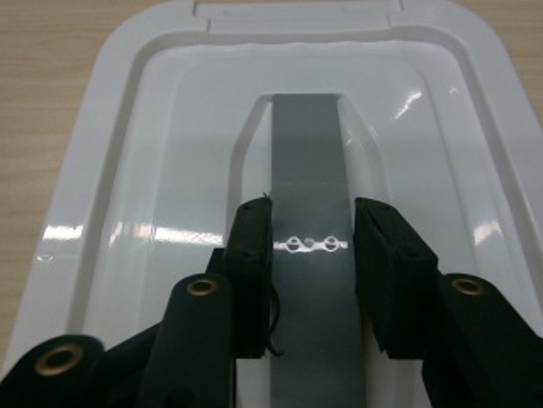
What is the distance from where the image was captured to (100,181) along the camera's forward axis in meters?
0.15

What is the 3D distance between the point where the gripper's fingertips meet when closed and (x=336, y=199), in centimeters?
1.2

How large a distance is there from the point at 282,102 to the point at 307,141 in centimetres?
2.6

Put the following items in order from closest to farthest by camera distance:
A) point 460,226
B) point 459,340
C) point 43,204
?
point 459,340 < point 460,226 < point 43,204

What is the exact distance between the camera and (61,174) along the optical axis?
15.4cm

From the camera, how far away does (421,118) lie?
0.499 ft

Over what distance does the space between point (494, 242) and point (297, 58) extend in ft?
0.37

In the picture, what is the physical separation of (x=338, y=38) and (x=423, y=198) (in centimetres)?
8.7

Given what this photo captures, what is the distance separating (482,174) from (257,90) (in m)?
0.10

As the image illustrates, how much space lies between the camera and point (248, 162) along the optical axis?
0.497ft

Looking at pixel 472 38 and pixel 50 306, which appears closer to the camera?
pixel 50 306

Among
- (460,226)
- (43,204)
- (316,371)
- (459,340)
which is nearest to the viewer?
(459,340)

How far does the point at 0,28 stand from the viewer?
0.20 m

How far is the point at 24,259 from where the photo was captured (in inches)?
5.75

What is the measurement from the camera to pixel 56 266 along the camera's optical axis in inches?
5.47

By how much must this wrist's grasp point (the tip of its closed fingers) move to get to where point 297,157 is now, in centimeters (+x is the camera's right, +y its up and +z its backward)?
(-0.2, 2.3, -1.8)

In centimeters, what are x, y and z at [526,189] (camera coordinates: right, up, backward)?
(9.1, 0.5, -12.9)

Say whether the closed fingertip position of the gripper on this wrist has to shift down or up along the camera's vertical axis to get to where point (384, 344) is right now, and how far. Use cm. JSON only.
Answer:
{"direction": "down", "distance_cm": 2.4}

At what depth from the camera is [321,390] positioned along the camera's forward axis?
86mm

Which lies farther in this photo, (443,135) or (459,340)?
(443,135)

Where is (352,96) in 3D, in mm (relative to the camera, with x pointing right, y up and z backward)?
(35, 47, -159)

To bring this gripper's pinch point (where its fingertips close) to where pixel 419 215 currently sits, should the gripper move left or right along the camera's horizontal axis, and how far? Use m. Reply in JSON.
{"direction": "right", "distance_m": 0.044}

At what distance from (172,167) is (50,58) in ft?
0.31

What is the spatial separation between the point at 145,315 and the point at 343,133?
0.10 m

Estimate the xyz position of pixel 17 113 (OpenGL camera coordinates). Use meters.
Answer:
(-0.118, 0.042, -0.173)

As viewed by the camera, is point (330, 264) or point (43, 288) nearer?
point (330, 264)

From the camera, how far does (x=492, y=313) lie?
0.06 meters
